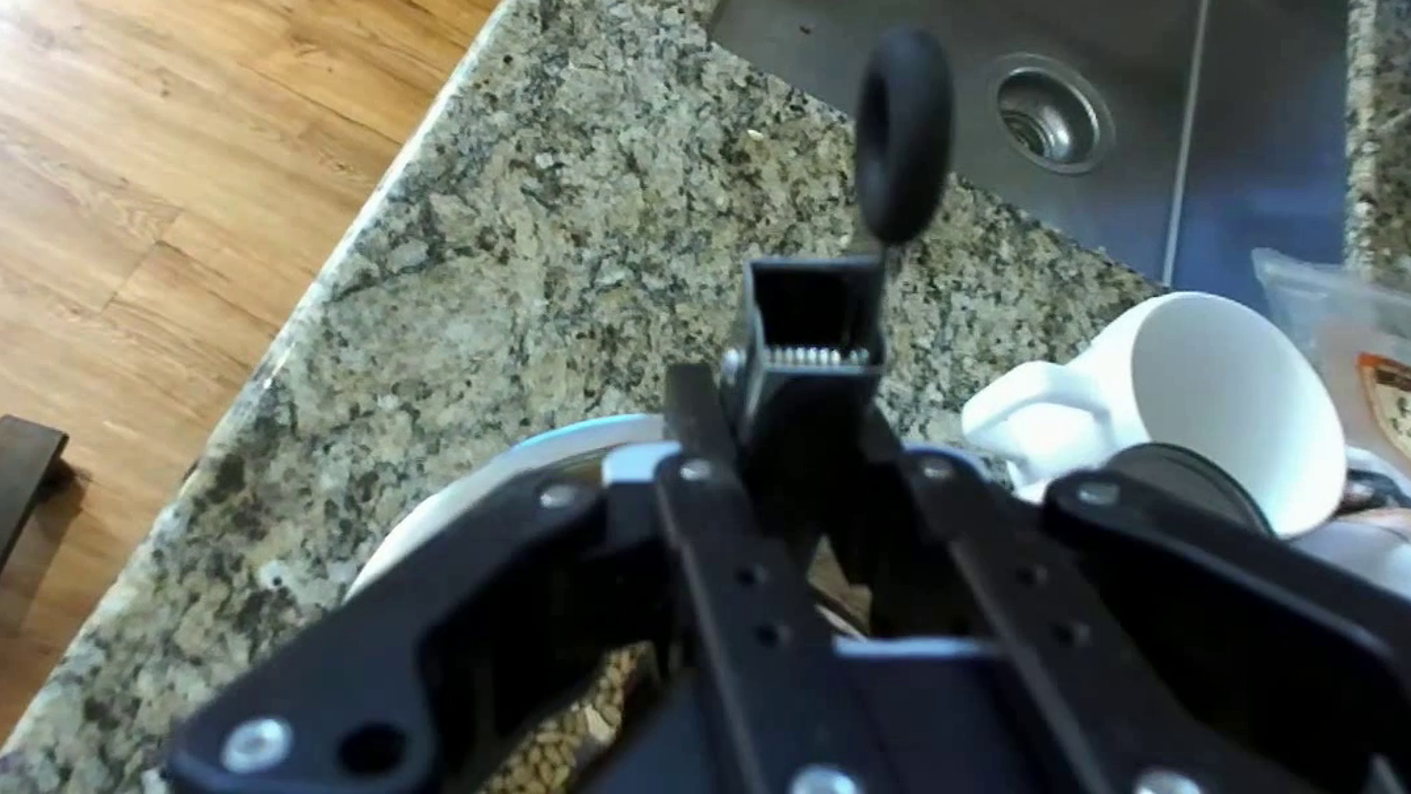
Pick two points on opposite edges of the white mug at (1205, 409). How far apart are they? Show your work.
True size ≈ 13.2 cm
Edges: (997, 379), (1340, 429)
Size in the image = sqrt((1340 - 997)^2 + (429 - 379)^2) = 347 px
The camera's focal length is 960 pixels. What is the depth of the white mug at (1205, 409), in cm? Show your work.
Distance from the camera = focal length * true size / size in the image = 960 * 13.2 / 347 = 36.5 cm
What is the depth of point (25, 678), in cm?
101.4
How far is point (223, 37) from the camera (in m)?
1.40
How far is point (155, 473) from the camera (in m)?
1.13
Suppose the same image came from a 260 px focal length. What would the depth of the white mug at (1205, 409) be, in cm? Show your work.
Distance from the camera = focal length * true size / size in the image = 260 * 13.2 / 347 = 9.9 cm
